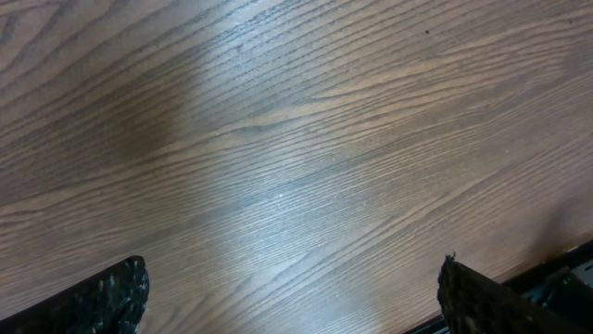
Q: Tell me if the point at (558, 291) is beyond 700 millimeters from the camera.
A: nope
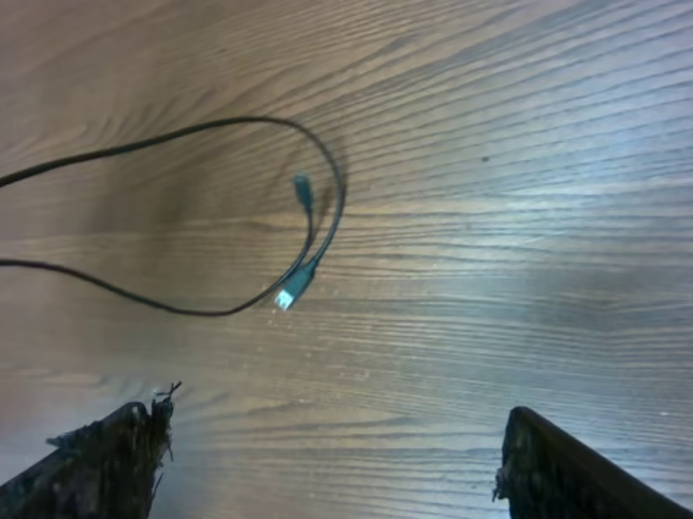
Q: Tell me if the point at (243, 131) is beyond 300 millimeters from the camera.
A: yep
